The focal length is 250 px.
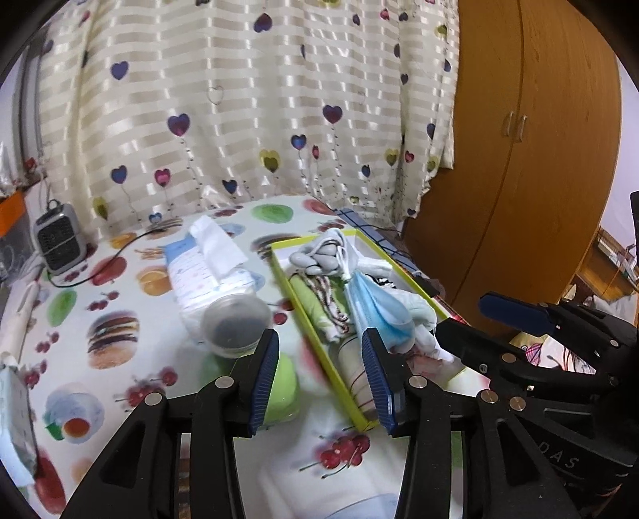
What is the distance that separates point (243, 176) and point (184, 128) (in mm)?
226

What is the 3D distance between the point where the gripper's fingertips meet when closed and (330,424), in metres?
0.125

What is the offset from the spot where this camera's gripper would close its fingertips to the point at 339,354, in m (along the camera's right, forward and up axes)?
(0.020, 0.095, -0.044)

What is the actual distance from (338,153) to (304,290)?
2.126ft

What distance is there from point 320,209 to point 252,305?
0.362 m

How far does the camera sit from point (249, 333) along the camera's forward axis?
20.2 cm

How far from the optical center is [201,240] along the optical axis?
0.918ft

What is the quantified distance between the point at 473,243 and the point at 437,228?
18.4 cm

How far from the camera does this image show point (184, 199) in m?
0.582

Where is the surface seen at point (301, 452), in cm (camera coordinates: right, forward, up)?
(-1.5, 17.2, -15.7)

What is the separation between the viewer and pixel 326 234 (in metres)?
0.266

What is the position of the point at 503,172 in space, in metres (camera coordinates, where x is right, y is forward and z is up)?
(0.652, 0.641, 0.350)

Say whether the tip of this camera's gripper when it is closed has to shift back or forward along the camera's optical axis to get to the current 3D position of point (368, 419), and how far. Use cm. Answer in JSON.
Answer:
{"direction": "forward", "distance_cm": 4.0}

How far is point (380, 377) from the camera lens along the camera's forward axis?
0.084m

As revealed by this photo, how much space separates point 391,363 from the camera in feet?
0.295

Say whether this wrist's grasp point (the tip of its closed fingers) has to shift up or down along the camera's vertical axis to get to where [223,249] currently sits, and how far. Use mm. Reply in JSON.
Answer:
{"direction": "up", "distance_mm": 59}

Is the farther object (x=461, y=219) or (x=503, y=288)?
(x=461, y=219)

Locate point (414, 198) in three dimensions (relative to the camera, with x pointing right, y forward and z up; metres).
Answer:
(0.389, 0.924, 0.297)

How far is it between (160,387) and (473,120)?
3.646 ft

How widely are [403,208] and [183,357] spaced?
98.6 centimetres

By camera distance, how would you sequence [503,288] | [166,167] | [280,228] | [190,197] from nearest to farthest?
[280,228] < [166,167] < [190,197] < [503,288]

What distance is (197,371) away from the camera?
0.734ft

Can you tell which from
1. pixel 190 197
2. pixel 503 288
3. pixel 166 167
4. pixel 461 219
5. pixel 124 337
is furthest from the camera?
pixel 461 219

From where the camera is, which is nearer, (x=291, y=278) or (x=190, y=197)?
(x=291, y=278)

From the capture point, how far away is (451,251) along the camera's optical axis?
3.132 feet

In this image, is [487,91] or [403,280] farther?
[487,91]

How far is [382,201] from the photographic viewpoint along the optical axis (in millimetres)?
962
